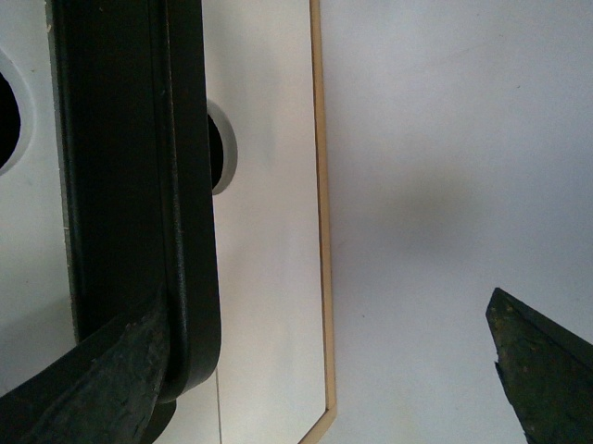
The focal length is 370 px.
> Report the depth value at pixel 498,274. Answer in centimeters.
20.1 centimeters.
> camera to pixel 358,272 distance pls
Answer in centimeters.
24.1 centimeters.
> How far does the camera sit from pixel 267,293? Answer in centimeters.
18.2 centimeters.
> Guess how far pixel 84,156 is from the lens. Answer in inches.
3.8 inches.
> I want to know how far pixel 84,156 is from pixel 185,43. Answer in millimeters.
39 millimeters.
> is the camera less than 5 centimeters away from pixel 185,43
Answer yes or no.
No.
